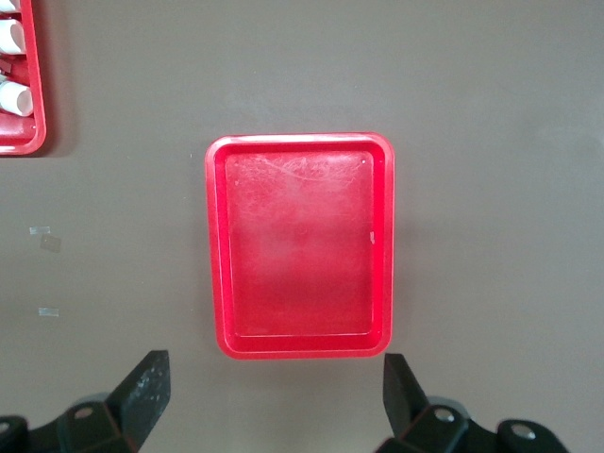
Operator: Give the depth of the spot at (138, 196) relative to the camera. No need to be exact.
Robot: 0.55m
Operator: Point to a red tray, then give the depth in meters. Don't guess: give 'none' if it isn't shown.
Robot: (215, 245), 0.53m
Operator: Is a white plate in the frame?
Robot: nope
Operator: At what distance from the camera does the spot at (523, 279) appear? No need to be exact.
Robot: 0.57m
